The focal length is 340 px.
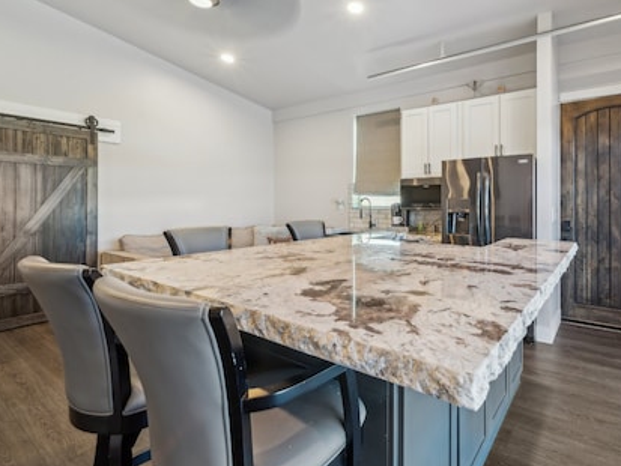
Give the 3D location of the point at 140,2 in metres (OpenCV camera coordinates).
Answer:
(-1.74, -2.51, 3.87)

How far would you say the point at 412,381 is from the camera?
1.80 feet

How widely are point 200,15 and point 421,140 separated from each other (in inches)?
113

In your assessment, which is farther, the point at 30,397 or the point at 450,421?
the point at 30,397

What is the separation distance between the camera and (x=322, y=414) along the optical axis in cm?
96

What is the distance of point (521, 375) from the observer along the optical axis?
224 centimetres

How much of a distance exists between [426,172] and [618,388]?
2711mm

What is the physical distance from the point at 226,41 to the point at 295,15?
4.06 feet

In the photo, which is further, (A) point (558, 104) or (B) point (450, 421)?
(A) point (558, 104)

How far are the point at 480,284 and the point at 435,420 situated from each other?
489 mm

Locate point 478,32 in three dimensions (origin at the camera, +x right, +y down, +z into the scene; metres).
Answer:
(1.72, -2.04, 2.99)

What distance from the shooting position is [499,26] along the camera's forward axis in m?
2.85

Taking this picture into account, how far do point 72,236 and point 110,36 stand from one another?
2520mm

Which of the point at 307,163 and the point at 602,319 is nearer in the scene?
the point at 602,319

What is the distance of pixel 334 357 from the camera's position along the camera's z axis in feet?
2.21

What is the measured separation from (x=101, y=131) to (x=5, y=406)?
3127 millimetres

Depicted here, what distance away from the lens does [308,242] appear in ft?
7.74

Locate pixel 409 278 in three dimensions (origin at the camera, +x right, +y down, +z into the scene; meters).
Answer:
(0.36, 0.15, 1.15)

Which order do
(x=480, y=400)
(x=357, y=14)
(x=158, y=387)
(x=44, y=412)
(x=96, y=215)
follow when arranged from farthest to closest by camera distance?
(x=96, y=215), (x=357, y=14), (x=44, y=412), (x=158, y=387), (x=480, y=400)

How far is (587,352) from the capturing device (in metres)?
2.53

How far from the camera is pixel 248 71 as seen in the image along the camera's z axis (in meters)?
5.01

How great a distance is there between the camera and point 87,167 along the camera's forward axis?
4.60 metres

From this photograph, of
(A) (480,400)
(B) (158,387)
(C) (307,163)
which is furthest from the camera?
(C) (307,163)
